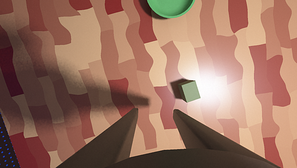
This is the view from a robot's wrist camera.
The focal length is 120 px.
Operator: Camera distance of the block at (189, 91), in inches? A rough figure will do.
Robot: 7 inches
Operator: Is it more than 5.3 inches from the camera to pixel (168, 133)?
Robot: yes
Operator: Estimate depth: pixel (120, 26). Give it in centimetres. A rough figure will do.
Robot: 19 centimetres
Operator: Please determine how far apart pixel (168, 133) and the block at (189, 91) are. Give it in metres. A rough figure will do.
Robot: 0.09 metres
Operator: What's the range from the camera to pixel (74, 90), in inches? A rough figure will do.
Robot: 8 inches
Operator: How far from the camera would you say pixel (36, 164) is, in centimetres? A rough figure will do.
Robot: 21 centimetres
